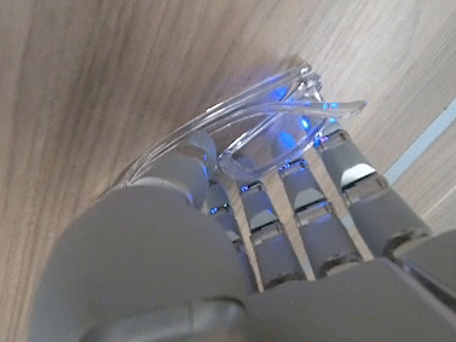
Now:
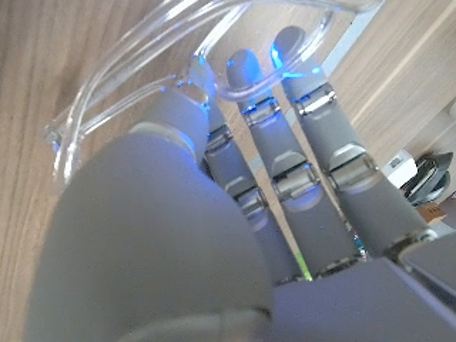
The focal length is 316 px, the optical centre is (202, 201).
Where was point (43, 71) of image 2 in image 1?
[126, 159]
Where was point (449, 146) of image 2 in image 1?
out of view
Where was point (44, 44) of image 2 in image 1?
[131, 136]
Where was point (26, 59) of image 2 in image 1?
[112, 149]
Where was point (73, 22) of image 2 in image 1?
[160, 116]
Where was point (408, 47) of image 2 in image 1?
out of view
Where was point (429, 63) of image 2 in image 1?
out of view
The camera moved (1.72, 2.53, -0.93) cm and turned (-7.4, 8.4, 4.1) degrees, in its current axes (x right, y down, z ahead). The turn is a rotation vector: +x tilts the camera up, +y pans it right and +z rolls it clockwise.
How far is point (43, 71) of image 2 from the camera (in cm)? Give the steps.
In image 1: (126, 159)
Lens distortion: small, but non-square pixels can throw off triangulation
Estimated depth ~ 16.8 cm
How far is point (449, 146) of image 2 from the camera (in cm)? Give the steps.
In image 1: out of view, so can't triangulate
Estimated depth ~ 67.7 cm
